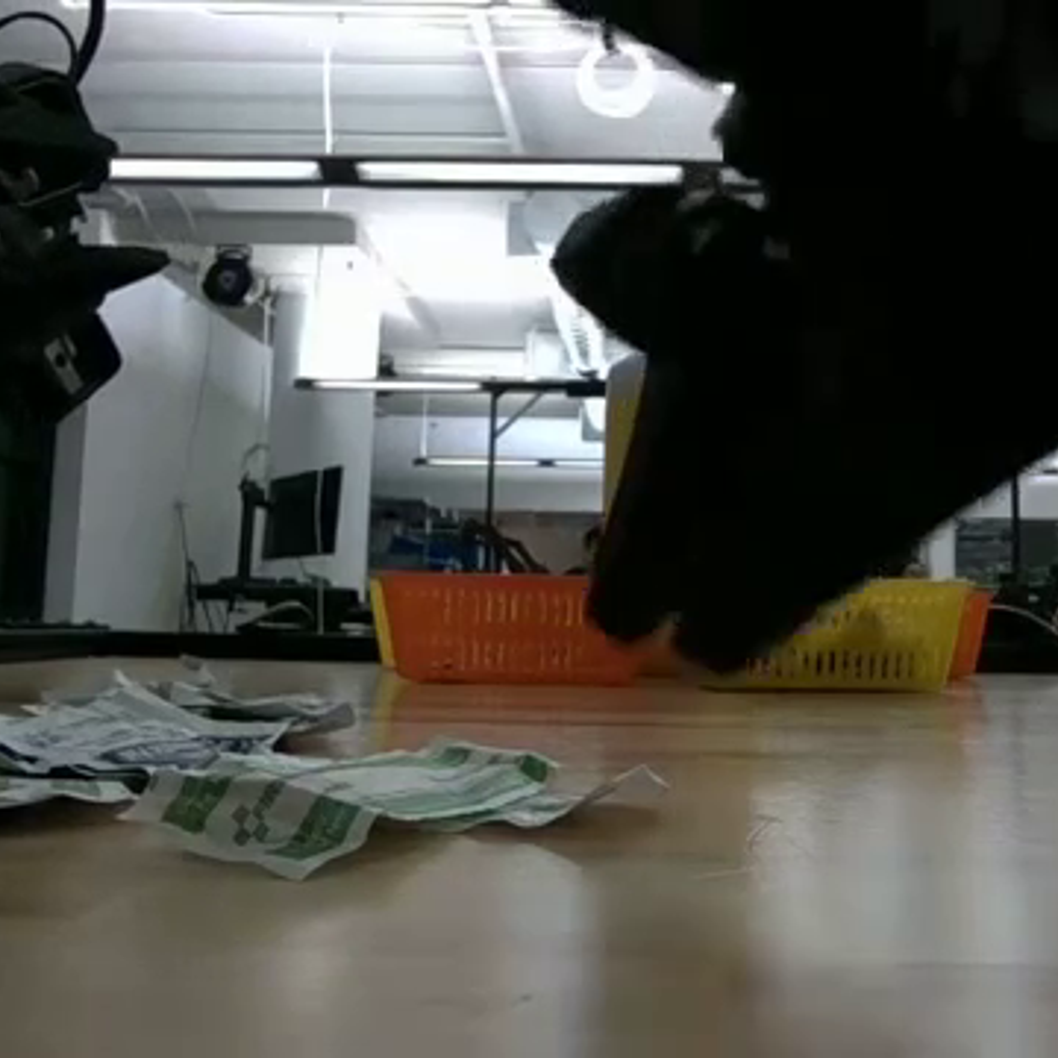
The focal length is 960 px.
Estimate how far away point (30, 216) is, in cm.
41.3
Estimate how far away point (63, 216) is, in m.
0.419
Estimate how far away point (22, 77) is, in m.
0.382
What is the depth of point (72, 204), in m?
0.421
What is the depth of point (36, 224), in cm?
41.5
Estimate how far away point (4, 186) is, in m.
0.392
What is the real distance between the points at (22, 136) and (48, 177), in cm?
10.7
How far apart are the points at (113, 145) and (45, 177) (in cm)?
11.2
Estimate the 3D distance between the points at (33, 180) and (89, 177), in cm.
2.2
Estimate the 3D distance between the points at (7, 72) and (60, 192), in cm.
4.7
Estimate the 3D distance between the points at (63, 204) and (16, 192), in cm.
2.3
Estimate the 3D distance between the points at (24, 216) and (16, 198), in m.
0.017
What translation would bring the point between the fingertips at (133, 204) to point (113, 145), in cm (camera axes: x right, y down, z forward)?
0.0, -1.5, -1.3
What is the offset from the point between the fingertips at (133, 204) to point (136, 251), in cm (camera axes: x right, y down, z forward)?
-0.8, 1.1, 1.7
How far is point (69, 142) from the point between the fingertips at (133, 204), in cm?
2.6
